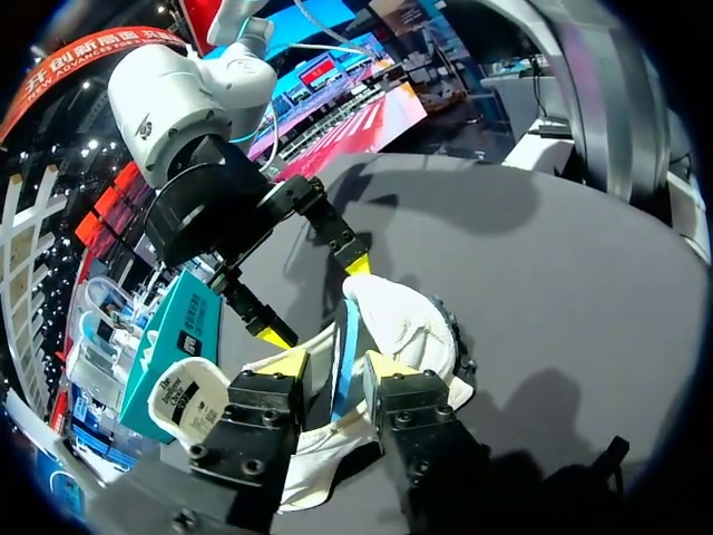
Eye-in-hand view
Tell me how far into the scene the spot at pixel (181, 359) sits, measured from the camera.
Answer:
32.1 centimetres
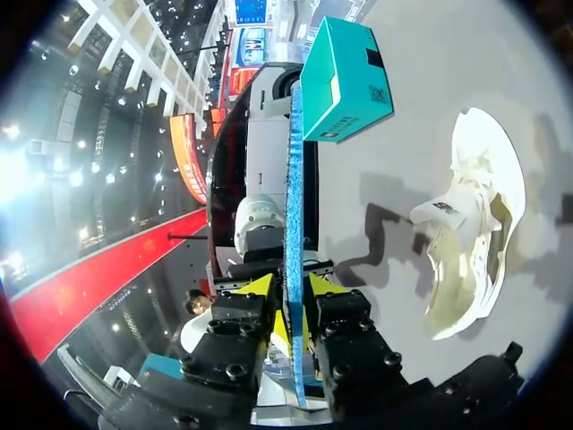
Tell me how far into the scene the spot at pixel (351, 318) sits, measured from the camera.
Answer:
6.5 centimetres
